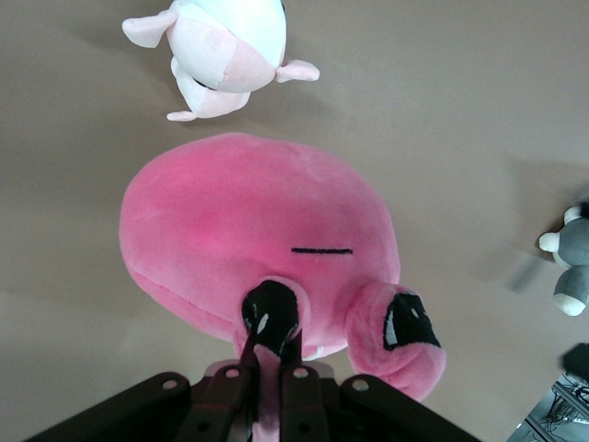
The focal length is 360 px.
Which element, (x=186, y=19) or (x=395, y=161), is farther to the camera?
(x=395, y=161)

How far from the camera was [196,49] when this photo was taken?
0.956ft

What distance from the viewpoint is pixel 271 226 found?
0.184 m

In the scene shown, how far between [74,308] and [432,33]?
0.631m

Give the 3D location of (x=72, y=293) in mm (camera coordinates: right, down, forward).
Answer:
(-312, 95, 490)

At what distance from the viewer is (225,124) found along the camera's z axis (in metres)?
0.461

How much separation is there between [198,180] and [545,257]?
2.598 feet

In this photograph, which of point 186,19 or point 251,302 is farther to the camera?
point 186,19

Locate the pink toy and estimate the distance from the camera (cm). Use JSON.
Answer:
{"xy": [259, 231], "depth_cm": 18.3}

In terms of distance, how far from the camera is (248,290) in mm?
166

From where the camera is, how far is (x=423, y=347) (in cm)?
15.3

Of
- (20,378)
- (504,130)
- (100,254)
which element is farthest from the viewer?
(504,130)

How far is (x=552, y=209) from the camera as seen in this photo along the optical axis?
68.7cm

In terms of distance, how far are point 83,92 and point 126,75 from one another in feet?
0.171

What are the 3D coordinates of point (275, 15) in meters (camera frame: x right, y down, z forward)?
(-0.018, -0.178, 0.300)

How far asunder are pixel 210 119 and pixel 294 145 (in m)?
0.276

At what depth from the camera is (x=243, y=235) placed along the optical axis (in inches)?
7.16

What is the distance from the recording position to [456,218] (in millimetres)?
628
